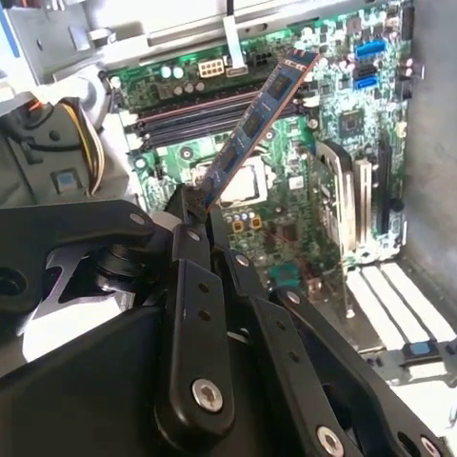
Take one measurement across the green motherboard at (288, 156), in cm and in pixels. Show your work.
Real span ≈ 25.2 cm
Edges: (260, 38), (323, 299)
Apparent span = √((323 − 260)² + (299 − 38)²) = 268 px
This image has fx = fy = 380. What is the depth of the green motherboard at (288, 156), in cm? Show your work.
Distance from the camera = focal length × real span / apparent span = 380 × 25.2 / 268 = 35.7 cm
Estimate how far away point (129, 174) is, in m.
0.36
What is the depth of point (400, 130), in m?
0.33
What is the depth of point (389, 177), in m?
0.35
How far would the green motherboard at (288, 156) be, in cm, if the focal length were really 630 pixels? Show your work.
Distance from the camera = focal length × real span / apparent span = 630 × 25.2 / 268 = 59.2 cm
